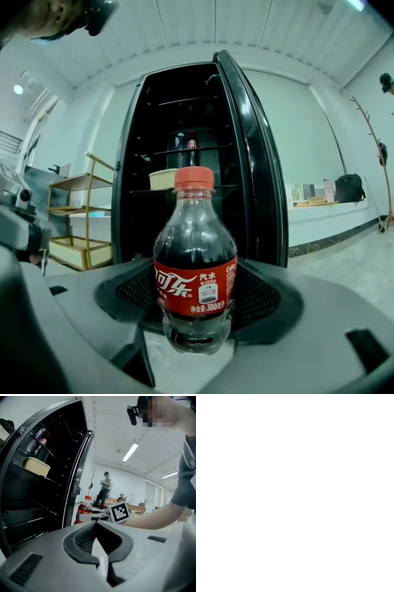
If I'm looking through this camera, how far away is the point at (84, 448)? Report lengths in centimeters.
39 cm.
What's the distance from my viewpoint to the soda bottle seen at (85, 509)? Report lengths in centimeters.
22 cm.
Let me know the depth of the point at (131, 477). Report lengths in centimeters.
362 cm.
distance camera the point at (83, 498)
Report lengths in centimeters.
316 cm.
What depth would a depth sensor at the camera report for the point at (82, 484)? Report lengths in centimeters.
252 cm.
